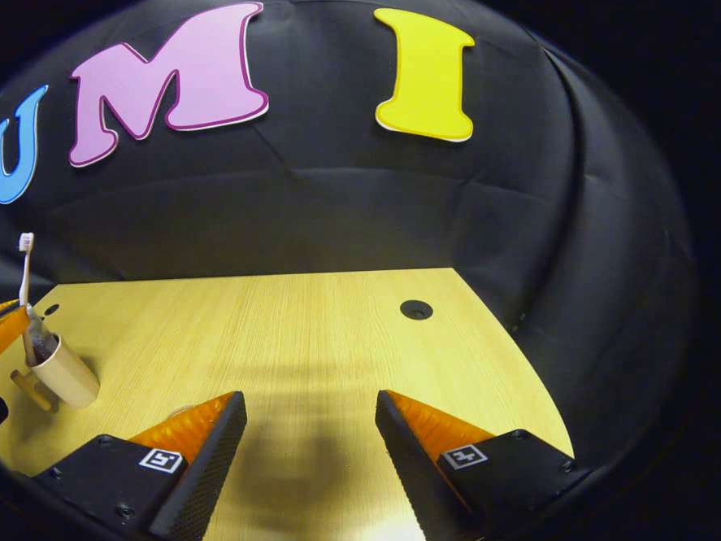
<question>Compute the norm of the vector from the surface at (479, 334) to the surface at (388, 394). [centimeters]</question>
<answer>29.8 cm.</answer>
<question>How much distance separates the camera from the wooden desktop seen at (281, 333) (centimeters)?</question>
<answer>35.8 cm.</answer>
